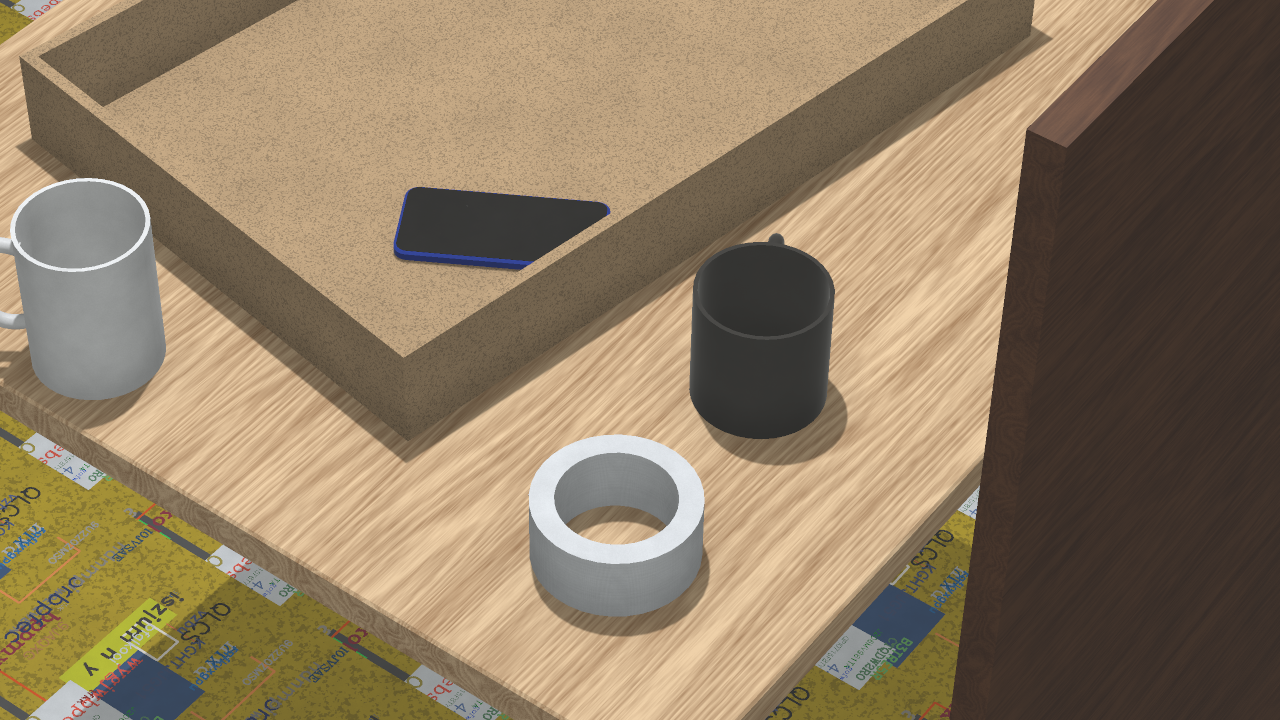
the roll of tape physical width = 0.3 ft
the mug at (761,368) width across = 0.3 ft
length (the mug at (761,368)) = 0.4 ft
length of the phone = 0.4 ft
